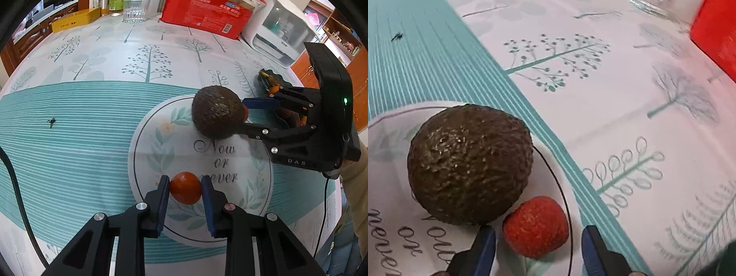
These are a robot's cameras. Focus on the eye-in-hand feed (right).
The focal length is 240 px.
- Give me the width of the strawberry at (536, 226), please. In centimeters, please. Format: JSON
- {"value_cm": 3.2}
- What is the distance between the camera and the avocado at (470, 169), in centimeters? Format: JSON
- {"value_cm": 9.6}
